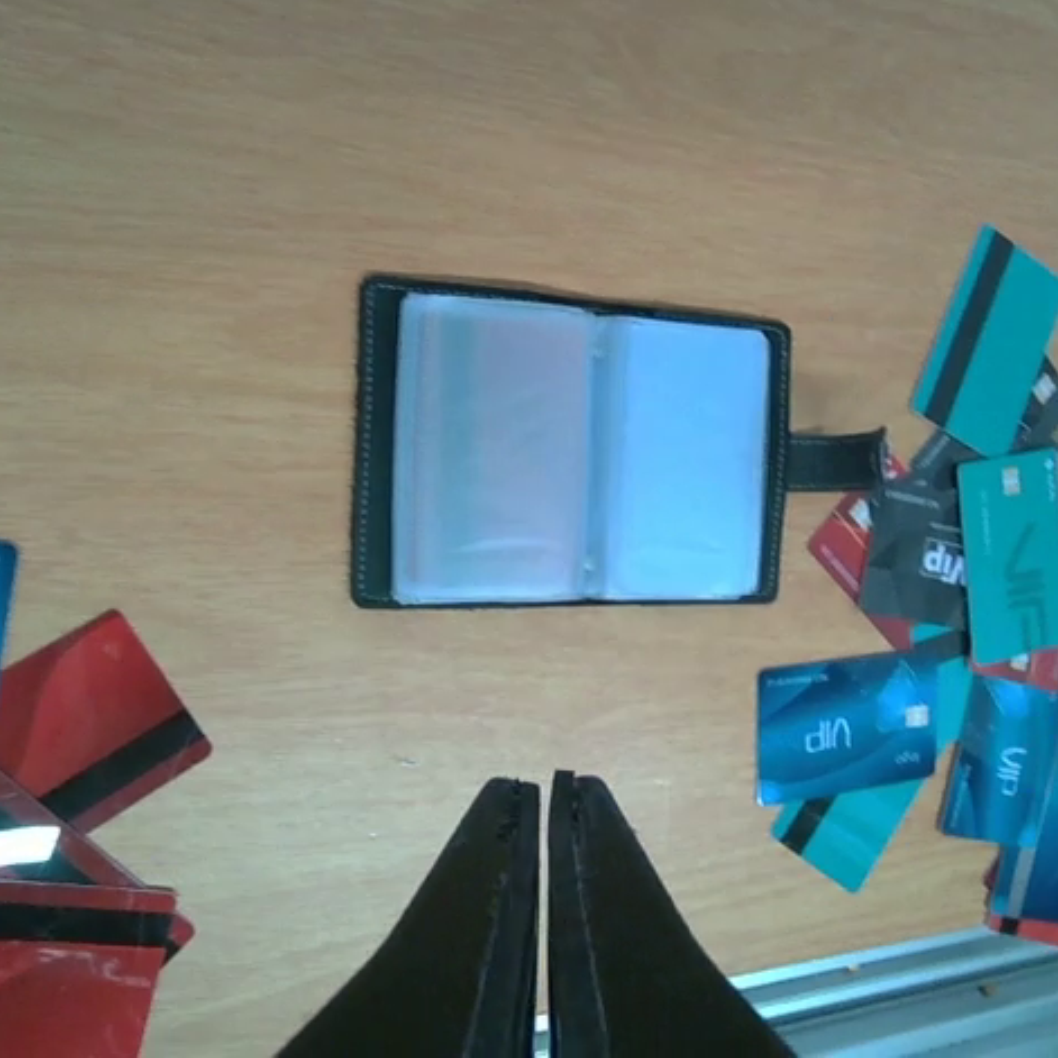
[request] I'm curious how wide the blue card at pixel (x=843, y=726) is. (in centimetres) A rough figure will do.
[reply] About 5 cm.
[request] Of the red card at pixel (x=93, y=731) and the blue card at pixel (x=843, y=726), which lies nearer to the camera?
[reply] The red card.
